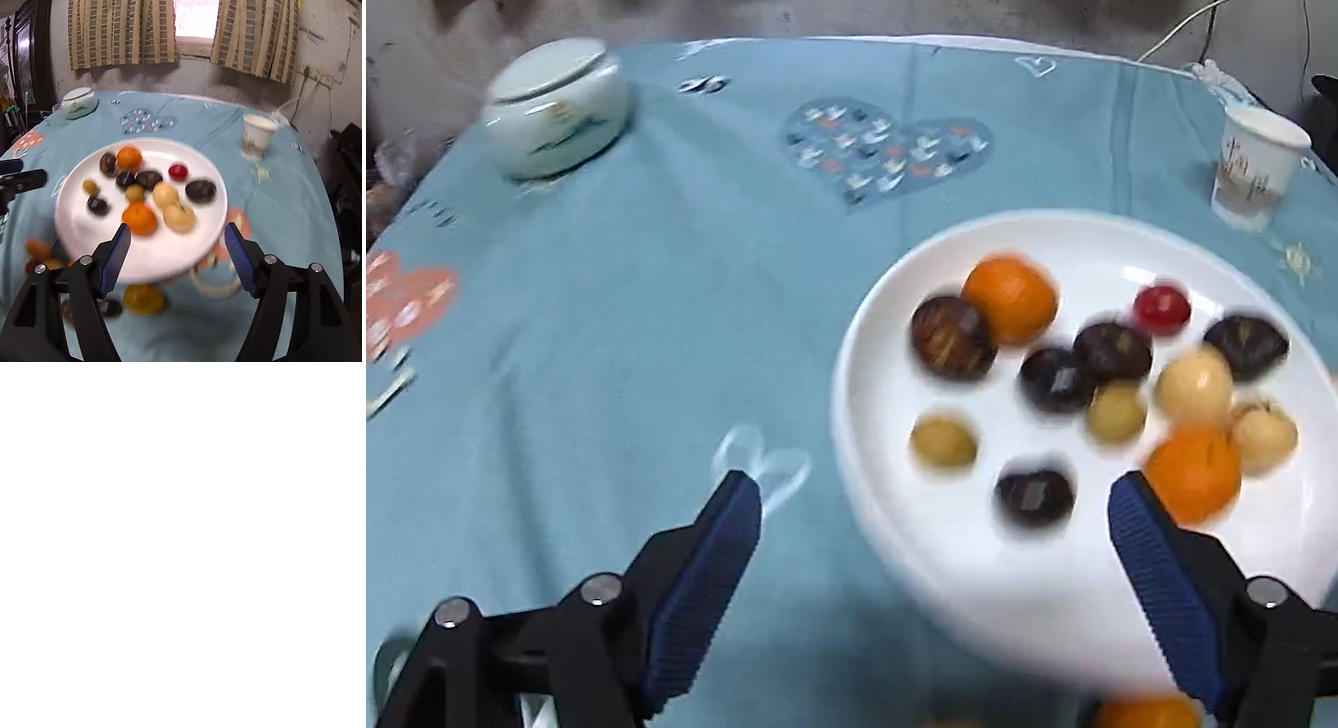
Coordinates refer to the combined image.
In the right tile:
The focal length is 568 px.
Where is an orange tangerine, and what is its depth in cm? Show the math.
Pixel: (1011, 299)
Endpoints: (986, 257), (1041, 335)
Apparent size = sqrt((1041 - 986)**2 + (335 - 257)**2) = 95 px
Actual size ~ 4.5 cm
Distance from the camera = focal length * actual size / apparent size = 568 * 4.5 / 95 = 26.9 cm
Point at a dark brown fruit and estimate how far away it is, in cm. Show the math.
Pixel: (952, 338)
Endpoints: (952, 295), (952, 381)
Apparent size = 381 - 295 = 86 px
Actual size ~ 3.9 cm
Distance from the camera = focal length * actual size / apparent size = 568 * 3.9 / 86 = 25.8 cm
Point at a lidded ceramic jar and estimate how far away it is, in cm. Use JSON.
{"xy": [554, 116], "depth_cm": 34.0}
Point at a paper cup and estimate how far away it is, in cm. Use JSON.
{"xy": [1258, 176], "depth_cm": 35.6}
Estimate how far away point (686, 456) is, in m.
0.233
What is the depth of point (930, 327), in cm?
25.3
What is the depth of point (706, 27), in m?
0.922
